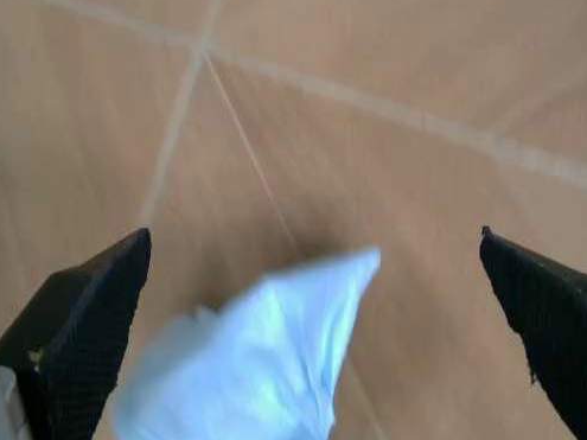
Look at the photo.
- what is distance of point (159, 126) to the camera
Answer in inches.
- 10.2 inches.
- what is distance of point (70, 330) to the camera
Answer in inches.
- 2.9 inches.
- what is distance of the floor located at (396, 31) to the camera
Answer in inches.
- 11.6 inches.
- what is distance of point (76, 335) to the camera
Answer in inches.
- 2.9 inches.
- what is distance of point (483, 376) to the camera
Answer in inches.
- 9.0 inches.
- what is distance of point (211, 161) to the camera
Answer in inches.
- 10.0 inches.
